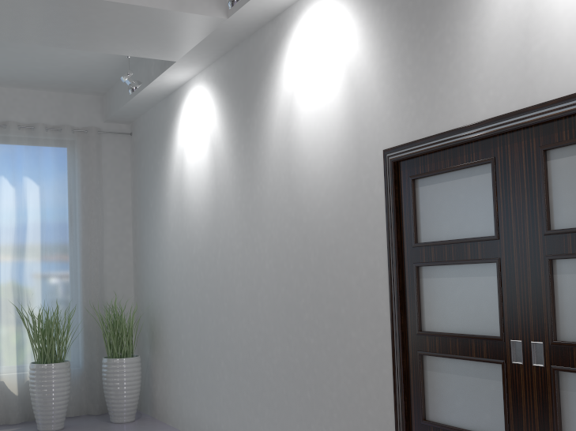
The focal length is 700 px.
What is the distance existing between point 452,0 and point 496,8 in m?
0.30

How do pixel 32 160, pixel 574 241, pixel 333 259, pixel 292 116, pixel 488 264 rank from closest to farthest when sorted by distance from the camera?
1. pixel 574 241
2. pixel 488 264
3. pixel 333 259
4. pixel 292 116
5. pixel 32 160

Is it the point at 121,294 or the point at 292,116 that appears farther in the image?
the point at 121,294

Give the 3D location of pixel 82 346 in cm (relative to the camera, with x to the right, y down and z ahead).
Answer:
(-221, 140, 736)

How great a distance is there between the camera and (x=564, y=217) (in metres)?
2.89

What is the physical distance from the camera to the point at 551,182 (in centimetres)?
295

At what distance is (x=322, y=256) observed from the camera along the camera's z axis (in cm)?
436

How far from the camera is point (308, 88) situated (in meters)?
4.54

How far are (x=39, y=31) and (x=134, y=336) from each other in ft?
12.5

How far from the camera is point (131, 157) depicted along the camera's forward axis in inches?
308

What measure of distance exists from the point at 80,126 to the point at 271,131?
11.3 feet

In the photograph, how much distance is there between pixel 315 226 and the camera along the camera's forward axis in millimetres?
4441

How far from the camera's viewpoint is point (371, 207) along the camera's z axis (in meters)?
3.94

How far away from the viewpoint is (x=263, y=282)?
5.04 metres

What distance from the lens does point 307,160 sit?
4536mm

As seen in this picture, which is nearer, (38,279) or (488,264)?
(488,264)

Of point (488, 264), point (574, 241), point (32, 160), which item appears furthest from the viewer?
point (32, 160)

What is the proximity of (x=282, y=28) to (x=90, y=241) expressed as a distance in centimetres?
368

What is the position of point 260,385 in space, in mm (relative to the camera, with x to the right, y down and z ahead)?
(-202, 1242, 5061)

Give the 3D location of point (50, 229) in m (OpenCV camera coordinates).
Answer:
(-2.51, 0.14, 7.29)

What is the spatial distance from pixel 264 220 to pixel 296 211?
0.46 meters

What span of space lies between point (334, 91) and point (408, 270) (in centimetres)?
124
